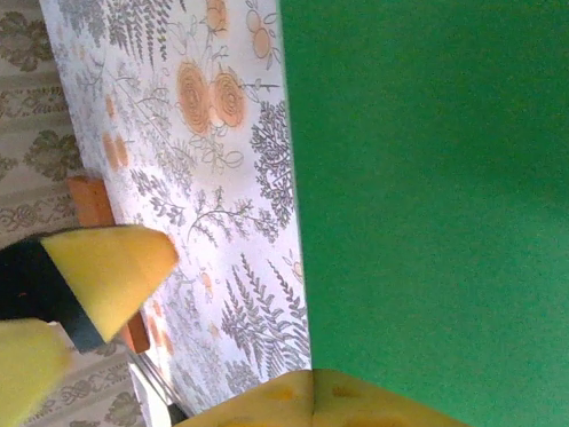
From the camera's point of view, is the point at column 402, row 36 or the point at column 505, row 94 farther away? The point at column 402, row 36
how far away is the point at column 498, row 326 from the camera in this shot 12.0 cm
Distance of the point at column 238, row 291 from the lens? 28.0 cm
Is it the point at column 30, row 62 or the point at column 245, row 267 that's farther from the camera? The point at column 30, row 62
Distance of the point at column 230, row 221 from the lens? 26.1 cm
